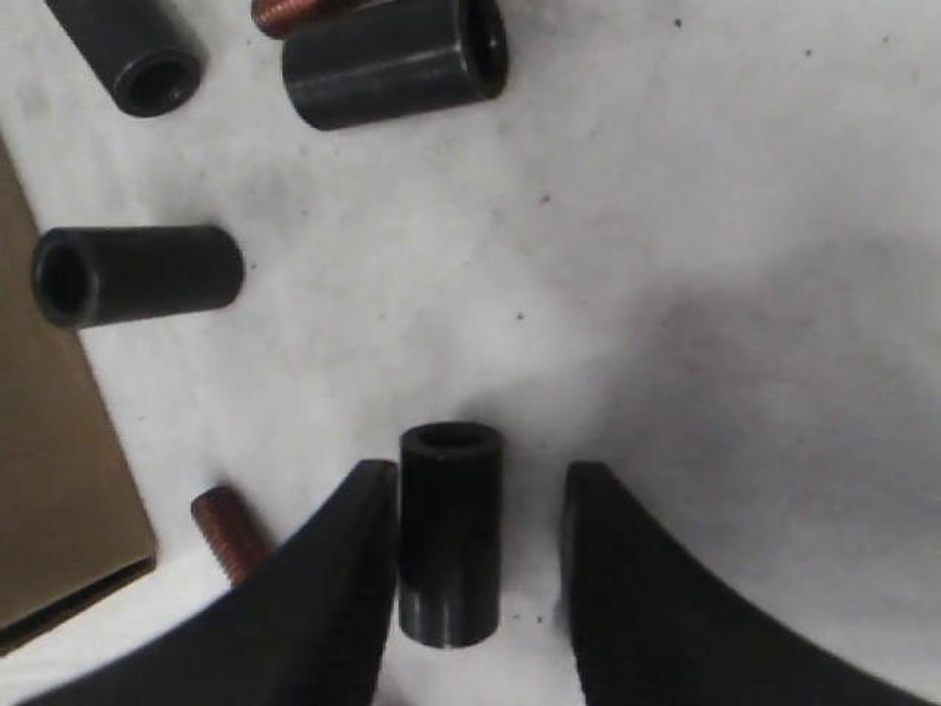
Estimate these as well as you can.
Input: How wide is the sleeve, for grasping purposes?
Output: ~1.6 centimetres
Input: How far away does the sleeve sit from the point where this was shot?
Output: ~11.4 centimetres
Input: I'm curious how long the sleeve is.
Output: ~3.6 centimetres
